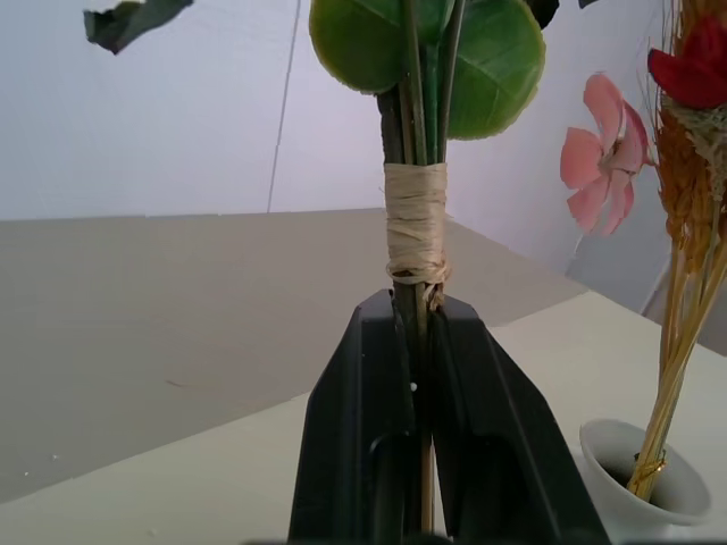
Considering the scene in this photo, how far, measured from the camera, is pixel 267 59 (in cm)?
59.5

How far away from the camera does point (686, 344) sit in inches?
7.08

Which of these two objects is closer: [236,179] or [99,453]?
[99,453]

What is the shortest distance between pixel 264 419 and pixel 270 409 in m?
0.01

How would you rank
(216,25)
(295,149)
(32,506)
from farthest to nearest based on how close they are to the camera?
(295,149) > (216,25) > (32,506)

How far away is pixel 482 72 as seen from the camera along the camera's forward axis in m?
0.08

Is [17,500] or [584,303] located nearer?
[17,500]

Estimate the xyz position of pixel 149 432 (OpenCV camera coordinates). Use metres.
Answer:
(-0.145, 0.106, 0.299)

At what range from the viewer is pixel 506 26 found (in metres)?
0.08

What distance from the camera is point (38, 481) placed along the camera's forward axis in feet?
0.82

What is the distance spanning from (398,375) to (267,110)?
2.070ft

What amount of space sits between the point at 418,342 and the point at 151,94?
1.837 feet

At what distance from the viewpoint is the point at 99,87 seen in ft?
1.60

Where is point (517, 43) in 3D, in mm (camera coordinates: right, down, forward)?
(29, -43, 82)

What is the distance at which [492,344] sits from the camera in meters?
0.08

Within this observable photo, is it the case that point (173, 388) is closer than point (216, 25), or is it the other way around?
point (173, 388)

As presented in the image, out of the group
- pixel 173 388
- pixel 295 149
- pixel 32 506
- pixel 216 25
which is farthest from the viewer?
pixel 295 149

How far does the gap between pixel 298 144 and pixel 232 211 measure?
145 millimetres

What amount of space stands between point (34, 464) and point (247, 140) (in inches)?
18.96

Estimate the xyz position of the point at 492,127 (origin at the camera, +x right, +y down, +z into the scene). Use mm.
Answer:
(24, -28, 84)

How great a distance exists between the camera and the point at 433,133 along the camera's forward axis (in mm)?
82

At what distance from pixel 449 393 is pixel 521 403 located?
1.1 cm

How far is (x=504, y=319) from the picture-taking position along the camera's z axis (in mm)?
594
